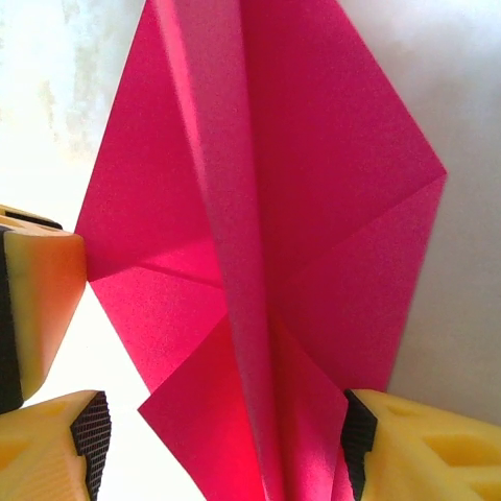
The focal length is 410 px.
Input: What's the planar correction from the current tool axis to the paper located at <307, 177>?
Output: right 18 millimetres and up 48 millimetres
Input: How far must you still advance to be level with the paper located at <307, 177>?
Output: 22 millimetres
